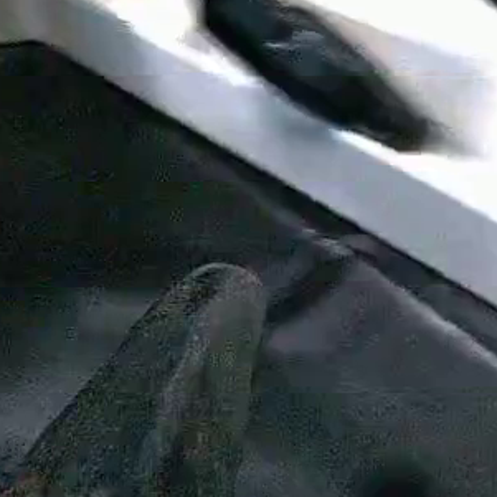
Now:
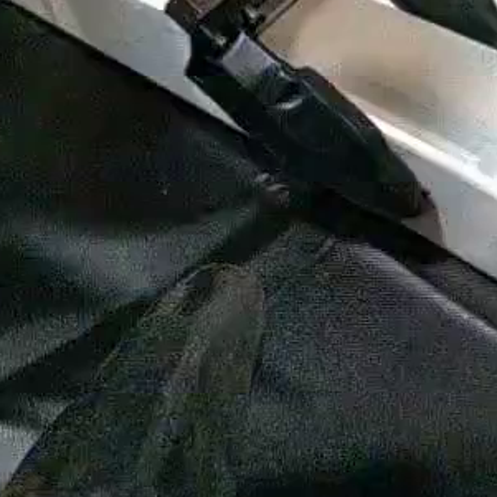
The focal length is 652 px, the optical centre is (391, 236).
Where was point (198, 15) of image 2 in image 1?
moved
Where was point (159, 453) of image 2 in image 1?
on the gripper
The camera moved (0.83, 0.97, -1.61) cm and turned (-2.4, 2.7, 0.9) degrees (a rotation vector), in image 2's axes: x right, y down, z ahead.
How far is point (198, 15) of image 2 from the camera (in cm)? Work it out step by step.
Match in image 1: it moved, so can't triangulate
Estimated depth ≈ 17.2 cm
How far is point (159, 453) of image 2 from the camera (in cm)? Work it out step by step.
Match in image 1: it moves with the camera, so can't triangulate
Estimated depth ≈ 6.4 cm
